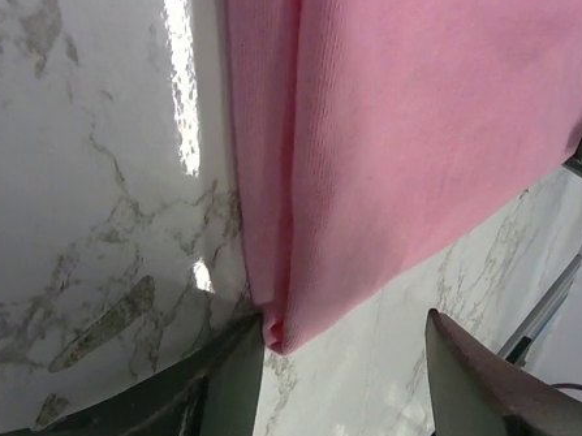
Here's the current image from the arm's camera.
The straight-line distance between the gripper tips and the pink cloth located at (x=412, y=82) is 3 inches.
